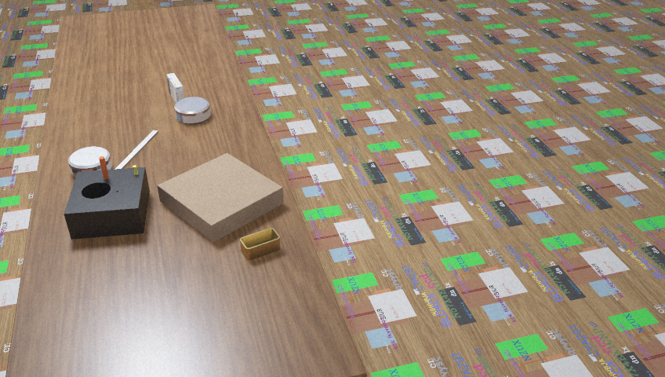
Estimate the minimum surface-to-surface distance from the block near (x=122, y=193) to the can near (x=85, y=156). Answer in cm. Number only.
5.5
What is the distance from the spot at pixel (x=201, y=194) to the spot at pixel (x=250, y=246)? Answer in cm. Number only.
15.5
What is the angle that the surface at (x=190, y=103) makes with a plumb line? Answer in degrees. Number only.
90
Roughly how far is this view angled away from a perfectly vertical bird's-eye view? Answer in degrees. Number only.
55
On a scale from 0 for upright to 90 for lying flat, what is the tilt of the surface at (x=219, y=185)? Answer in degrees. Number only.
90
